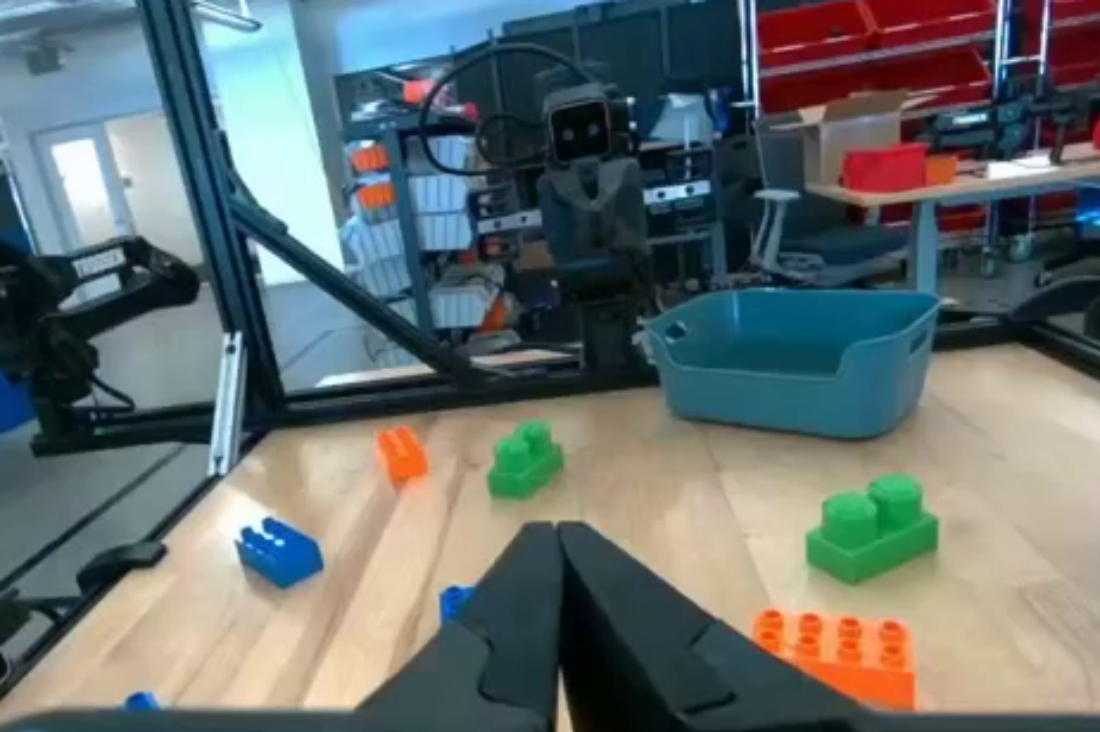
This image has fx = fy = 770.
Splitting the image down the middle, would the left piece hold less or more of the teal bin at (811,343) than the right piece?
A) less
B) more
A
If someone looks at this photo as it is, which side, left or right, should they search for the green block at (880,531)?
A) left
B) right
B
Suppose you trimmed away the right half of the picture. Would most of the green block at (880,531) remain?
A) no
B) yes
A
